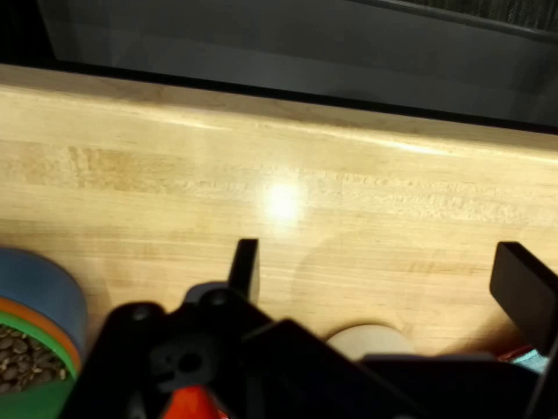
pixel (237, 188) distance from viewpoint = 25.5 centimeters
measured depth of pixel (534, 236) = 29.5 centimeters
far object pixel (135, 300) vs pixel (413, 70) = pixel (413, 70)
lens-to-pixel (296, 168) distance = 25.0 centimeters
